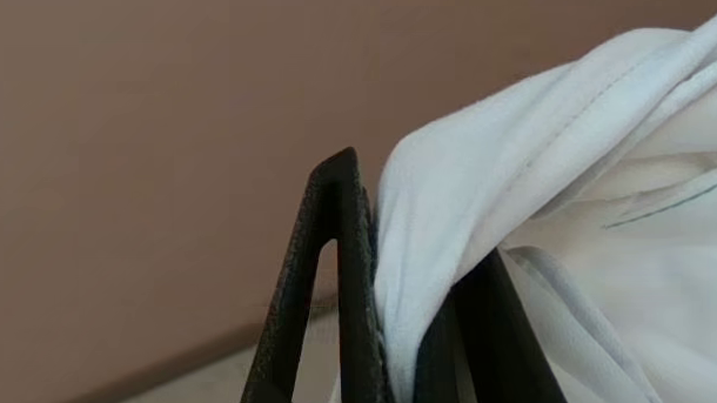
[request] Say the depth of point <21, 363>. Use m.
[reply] Estimated at 1.058 m.
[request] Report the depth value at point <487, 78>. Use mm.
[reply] The depth is 1053 mm.
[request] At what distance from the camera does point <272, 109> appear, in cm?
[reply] 95.9 cm or so.
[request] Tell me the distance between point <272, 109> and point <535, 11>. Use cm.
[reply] My estimate is 37.1 cm.
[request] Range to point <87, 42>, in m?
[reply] Looks like 0.819 m.
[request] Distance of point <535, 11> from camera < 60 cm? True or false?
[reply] false
